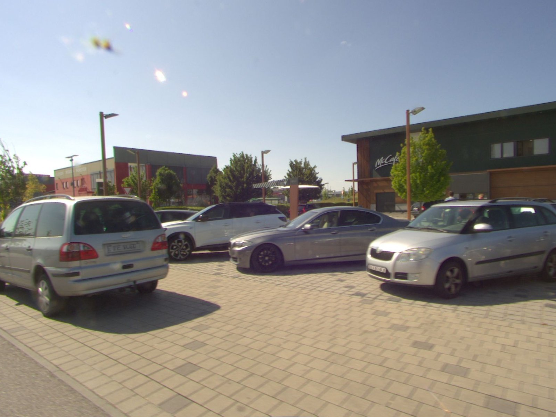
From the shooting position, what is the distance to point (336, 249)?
805cm

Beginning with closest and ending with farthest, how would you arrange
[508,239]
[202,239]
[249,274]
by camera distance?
[508,239]
[249,274]
[202,239]

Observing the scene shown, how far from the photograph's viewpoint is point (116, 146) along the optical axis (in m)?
61.6

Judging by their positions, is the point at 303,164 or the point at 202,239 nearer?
the point at 202,239

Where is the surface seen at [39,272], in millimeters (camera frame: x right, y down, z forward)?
(-3713, 964, 5405)

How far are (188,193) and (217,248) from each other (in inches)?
2572

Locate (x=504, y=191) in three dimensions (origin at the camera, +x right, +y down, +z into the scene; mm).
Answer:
(22186, -1590, 32831)

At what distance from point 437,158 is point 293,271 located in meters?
13.0

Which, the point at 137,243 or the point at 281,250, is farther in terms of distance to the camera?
the point at 281,250

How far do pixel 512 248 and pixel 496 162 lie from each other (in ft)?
109

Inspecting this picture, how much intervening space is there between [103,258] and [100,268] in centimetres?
14

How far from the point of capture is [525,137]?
31.6 meters

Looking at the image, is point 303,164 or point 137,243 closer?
point 137,243

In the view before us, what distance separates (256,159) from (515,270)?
95.7 feet

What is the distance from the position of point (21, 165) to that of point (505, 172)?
39.0 m

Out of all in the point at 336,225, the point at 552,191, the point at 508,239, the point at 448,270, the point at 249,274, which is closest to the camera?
the point at 448,270

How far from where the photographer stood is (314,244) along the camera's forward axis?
7.97 meters

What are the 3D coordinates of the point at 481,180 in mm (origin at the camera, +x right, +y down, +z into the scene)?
(20037, -2606, 33068)

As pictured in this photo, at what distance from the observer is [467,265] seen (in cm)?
532

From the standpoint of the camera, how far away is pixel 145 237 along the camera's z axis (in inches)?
218

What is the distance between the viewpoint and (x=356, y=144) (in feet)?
139

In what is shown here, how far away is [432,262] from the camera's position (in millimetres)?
5108

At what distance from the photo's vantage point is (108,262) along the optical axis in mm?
5063
